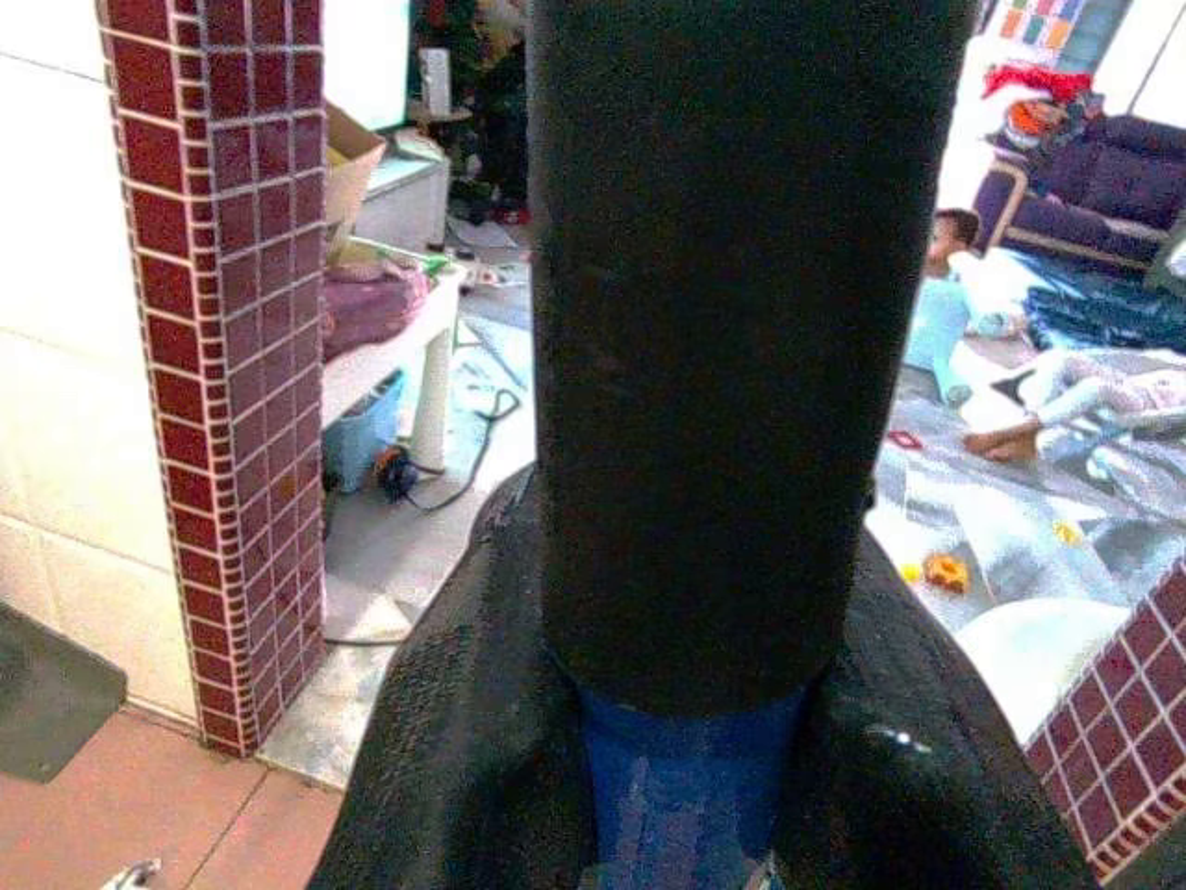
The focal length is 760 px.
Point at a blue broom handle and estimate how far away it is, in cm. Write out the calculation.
Position in the image: (688, 796)
Endpoints: (595, 789), (776, 794)
Size in the image = sqrt((776 - 595)**2 + (794 - 789)**2) = 181 px
Real size ~ 1.6 cm
Depth = focal length * real size / size in the image = 760 * 1.6 / 181 = 6.7 cm
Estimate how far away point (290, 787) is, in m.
0.901
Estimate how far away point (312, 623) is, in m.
0.982
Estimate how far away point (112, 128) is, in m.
0.544
